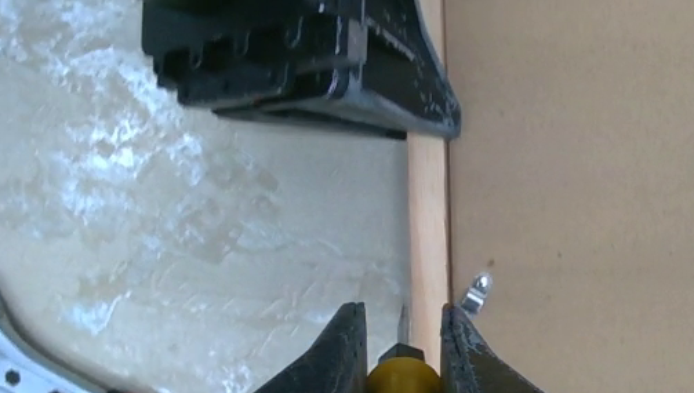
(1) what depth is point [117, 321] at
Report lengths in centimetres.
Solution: approx. 27.1 cm
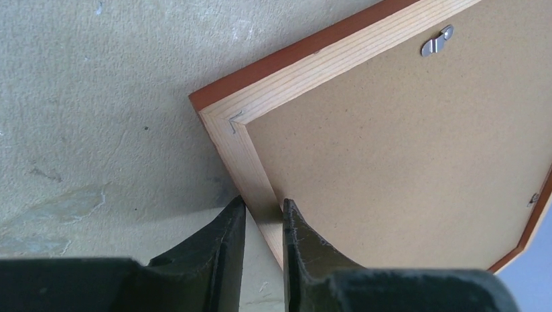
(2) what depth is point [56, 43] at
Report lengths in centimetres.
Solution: approx. 8.9 cm
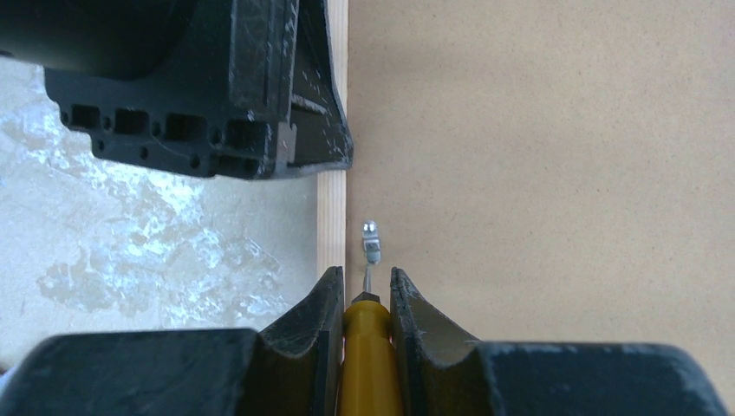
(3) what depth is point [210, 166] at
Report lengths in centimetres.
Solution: approx. 9.2 cm
